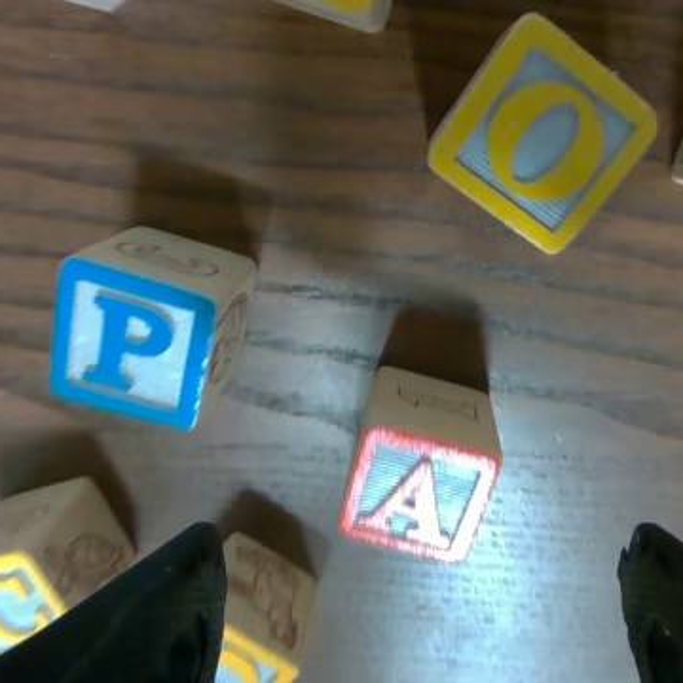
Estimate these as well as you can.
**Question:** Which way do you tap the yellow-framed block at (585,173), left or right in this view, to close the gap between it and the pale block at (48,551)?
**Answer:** Left

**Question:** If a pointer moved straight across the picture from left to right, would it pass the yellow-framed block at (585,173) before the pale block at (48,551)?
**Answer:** No

